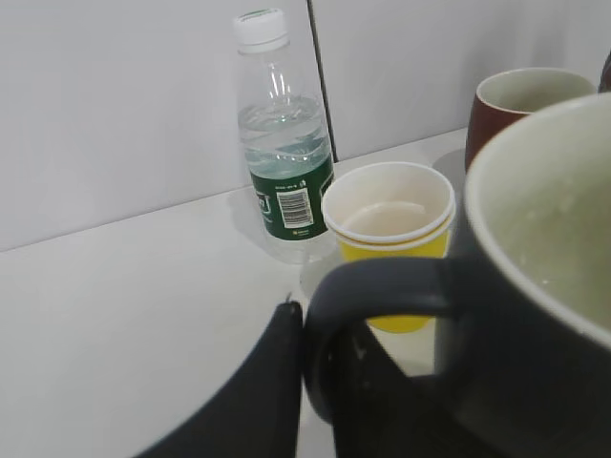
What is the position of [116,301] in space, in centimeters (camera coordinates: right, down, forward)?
(-14.1, 6.6, 35.4)

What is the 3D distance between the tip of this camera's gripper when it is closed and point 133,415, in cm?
19.9

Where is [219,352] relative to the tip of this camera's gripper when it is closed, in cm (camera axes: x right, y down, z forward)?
(-5.7, 5.3, 17.7)

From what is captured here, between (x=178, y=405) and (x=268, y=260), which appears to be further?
(x=268, y=260)

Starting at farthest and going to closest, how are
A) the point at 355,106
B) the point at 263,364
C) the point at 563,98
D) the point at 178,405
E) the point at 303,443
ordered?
the point at 355,106 → the point at 563,98 → the point at 178,405 → the point at 303,443 → the point at 263,364

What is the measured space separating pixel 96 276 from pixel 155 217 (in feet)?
0.263

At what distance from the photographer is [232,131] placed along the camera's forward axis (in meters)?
0.424

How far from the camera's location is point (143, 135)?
0.409 metres

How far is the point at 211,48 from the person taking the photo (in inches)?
15.01

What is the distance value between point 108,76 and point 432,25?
27.6 cm

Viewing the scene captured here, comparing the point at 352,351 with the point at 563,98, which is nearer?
the point at 352,351

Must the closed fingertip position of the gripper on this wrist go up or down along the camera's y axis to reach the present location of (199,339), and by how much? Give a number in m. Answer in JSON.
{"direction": "down", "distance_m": 0.047}

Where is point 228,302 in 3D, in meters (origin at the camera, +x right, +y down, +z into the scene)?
(-0.054, 0.063, 0.331)

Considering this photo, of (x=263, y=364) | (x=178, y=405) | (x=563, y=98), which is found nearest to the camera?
(x=263, y=364)

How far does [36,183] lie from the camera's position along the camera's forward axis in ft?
1.352

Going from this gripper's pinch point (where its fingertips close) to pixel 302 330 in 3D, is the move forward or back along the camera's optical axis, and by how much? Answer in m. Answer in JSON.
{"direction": "back", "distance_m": 0.019}

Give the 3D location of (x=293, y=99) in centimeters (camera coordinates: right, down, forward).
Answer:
(-0.8, -7.2, 29.7)

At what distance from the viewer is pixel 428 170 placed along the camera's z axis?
10.64 inches

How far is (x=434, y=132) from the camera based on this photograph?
47.4 cm

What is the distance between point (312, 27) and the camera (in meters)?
0.391

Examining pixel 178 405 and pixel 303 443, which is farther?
pixel 178 405

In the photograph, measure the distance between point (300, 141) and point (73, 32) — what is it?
20.1cm

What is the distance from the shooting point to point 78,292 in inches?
14.63

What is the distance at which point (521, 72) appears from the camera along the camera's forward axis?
0.357 m

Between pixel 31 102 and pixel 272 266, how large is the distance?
231 mm

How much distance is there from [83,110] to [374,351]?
37.1cm

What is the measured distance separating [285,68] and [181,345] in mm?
189
